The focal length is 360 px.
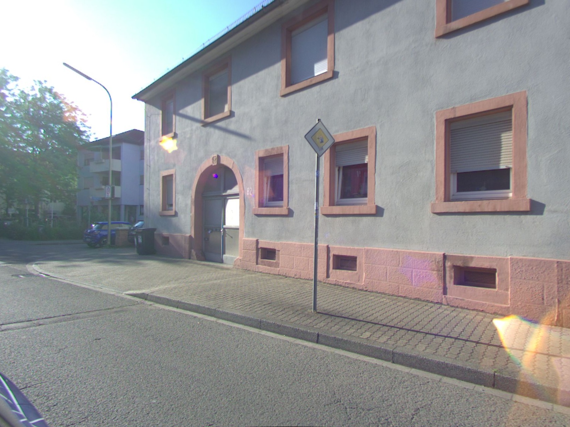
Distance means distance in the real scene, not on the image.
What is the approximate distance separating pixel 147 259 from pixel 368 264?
883 cm

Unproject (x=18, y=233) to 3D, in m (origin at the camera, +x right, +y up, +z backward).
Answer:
(-18.85, -1.41, -25.43)

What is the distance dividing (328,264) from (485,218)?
130 inches

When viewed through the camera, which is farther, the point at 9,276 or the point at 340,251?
the point at 9,276

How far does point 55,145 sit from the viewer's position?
43103 millimetres

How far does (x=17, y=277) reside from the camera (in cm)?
965

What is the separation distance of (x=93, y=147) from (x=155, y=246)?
28.5 m

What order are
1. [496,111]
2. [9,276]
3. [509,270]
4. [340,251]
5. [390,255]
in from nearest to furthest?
[509,270] → [496,111] → [390,255] → [340,251] → [9,276]

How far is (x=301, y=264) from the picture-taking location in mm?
8360

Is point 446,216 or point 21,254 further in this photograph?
point 21,254

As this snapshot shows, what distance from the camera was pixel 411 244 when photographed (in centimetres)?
640

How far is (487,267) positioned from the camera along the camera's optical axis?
543cm

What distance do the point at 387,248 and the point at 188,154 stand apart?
865cm

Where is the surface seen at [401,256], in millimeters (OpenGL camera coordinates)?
(2135, -770, -6462)

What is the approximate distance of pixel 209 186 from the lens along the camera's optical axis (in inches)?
495

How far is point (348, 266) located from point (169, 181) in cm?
942

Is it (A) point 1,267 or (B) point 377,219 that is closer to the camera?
(B) point 377,219

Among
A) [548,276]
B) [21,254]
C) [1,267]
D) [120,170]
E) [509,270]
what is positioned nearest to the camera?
[548,276]

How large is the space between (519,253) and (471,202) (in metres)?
1.00

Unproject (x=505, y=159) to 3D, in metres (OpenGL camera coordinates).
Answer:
(3.41, 0.80, -5.45)

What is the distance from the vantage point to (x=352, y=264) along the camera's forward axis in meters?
7.48

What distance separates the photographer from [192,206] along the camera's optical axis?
1267cm

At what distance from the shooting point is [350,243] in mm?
7419
